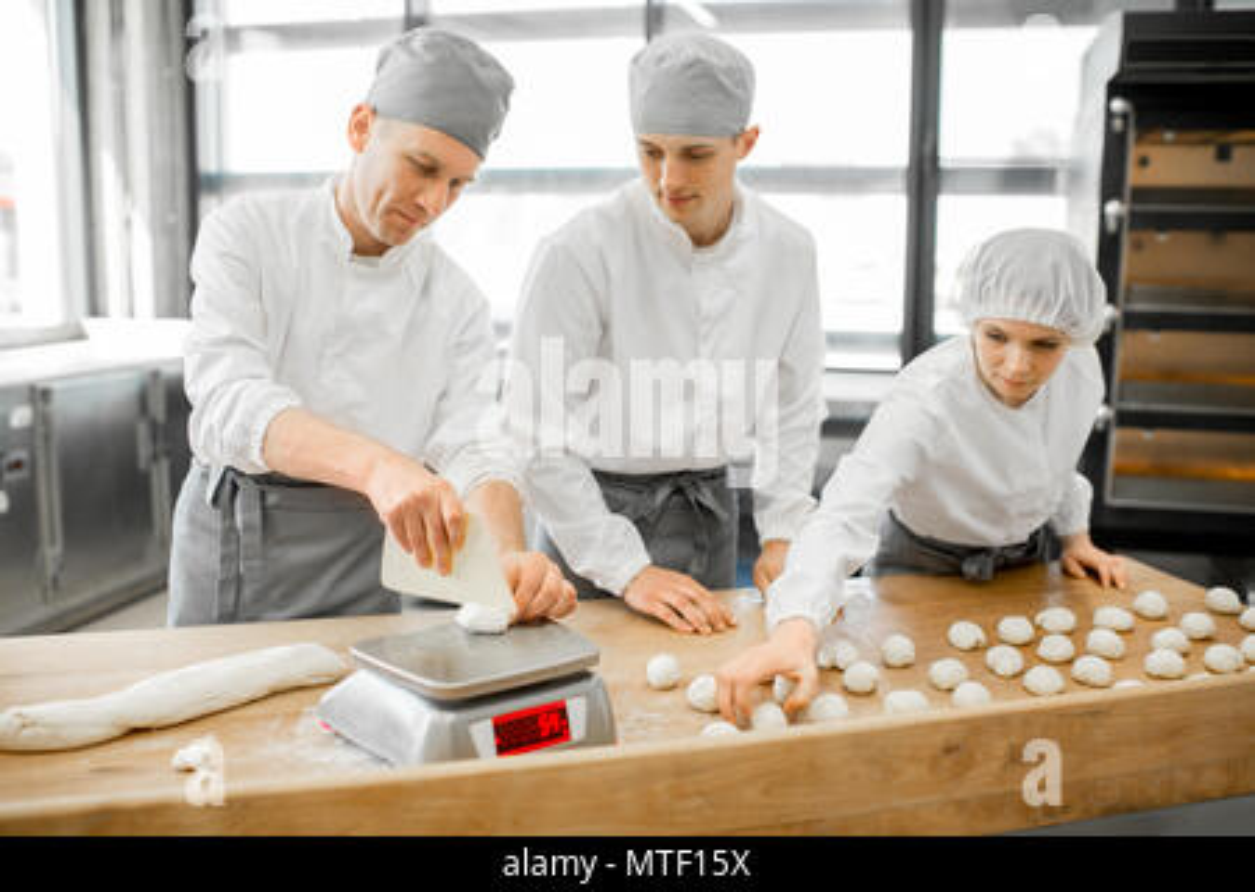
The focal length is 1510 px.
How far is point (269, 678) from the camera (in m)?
1.687
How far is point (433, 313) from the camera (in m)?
2.089
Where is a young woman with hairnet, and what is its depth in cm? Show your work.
Position in the image: (957, 458)
Edges: (740, 720), (1097, 274)
Size in pixels = sqrt((1097 - 740)^2 + (720 - 274)^2) = 571 px
Actual size ≈ 79.3 cm
Distance from the camera = focal length * actual size / size in pixels = 1510 * 79.3 / 571 = 209.7 cm
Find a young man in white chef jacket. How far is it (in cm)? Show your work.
Position in the image: (670, 358)
Edges: (653, 614), (693, 34)
Size in pixels = sqrt((693 - 653)^2 + (614 - 34)^2) = 581 px
Actual size ≈ 82.7 cm
Distance from the camera = focal length * actual size / size in pixels = 1510 * 82.7 / 581 = 214.9 cm
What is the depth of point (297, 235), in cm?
200.5
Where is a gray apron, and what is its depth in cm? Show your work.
Position in the image: (271, 550)
Edges: (171, 544), (377, 558)
Size in pixels = sqrt((377 - 171)^2 + (558 - 544)^2) = 206 px
Actual size ≈ 27.8 cm
Distance from the camera = focal length * actual size / size in pixels = 1510 * 27.8 / 206 = 203.8 cm
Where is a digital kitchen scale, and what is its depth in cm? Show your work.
Position in the image: (472, 695)
Edges: (319, 703), (603, 687)
Size in pixels = sqrt((603 - 319)^2 + (703 - 687)^2) = 284 px
Actual size ≈ 29.0 cm
Distance from the camera = focal length * actual size / size in pixels = 1510 * 29.0 / 284 = 154.2 cm
